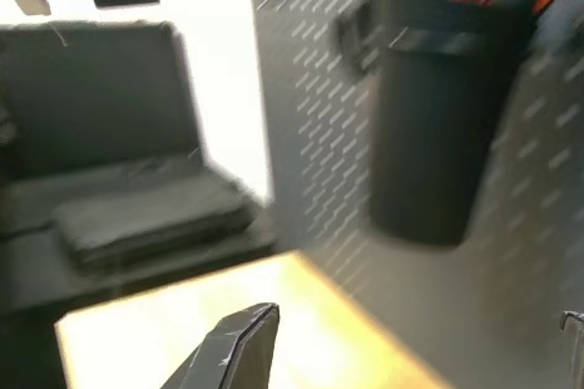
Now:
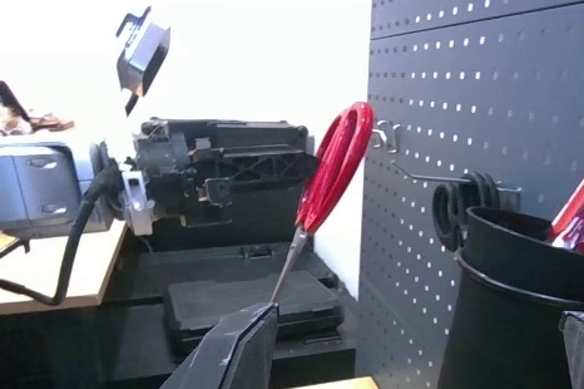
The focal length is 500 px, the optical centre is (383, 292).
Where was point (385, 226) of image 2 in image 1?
[289, 98]
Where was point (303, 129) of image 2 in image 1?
[172, 25]
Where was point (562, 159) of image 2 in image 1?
out of view
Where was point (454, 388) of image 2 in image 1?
[388, 166]
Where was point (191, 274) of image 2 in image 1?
[76, 198]
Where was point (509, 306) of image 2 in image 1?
[430, 67]
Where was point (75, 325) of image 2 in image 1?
out of view
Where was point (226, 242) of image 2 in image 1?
[108, 162]
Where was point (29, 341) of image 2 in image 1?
out of view
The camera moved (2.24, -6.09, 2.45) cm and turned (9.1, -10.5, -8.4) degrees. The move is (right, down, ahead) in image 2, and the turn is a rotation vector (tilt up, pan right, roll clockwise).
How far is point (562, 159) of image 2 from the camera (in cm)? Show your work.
In image 1: out of view, so can't triangulate
Depth ≈ 29.9 cm
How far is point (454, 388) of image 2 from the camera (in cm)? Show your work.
In image 1: (388, 166)
Lens distortion: small
With the camera's turn undone = (388, 166) rotated by (-9.1, 10.5, 8.4) degrees = (492, 255)
Shift in y = 255 - 388 = -133 px
Pixels from centre = 255 - 292 = -37 px
Depth = (focal length × move down - pixels from centre × move ahead) / shift = (500 × (-6.09) - (-37) × 2.45) / (-133) = (-3045 - (-90.65)) / (-133) = -2954.35 / (-133) = 22.2 cm
